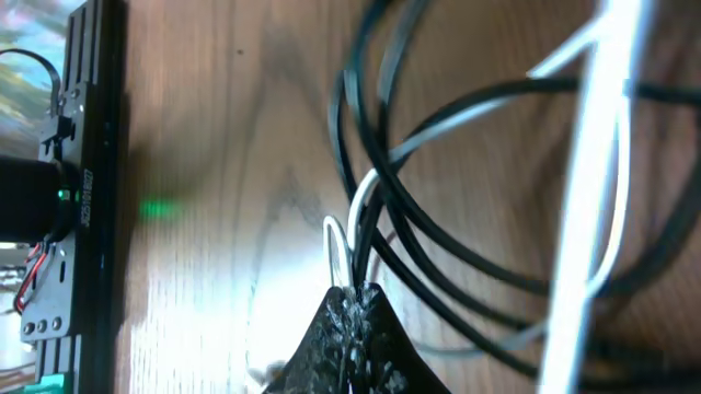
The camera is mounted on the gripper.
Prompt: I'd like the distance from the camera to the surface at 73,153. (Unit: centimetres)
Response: 27.5 centimetres from the camera.

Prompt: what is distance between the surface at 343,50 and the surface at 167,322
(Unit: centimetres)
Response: They're about 20.8 centimetres apart.

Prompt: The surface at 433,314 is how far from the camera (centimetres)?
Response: Roughly 15.5 centimetres from the viewpoint.

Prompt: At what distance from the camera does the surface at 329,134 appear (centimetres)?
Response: About 19.9 centimetres.

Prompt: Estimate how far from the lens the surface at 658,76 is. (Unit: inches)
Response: 5.2 inches, roughly.

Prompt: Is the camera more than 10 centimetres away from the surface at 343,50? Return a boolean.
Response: True

